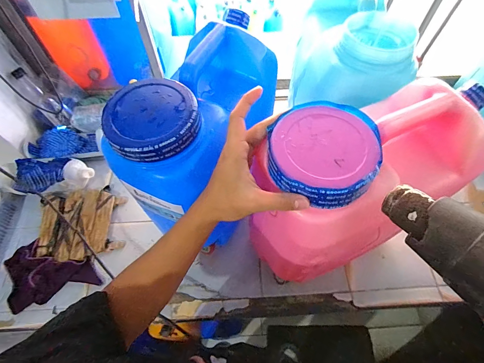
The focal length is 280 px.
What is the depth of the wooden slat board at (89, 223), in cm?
75.7
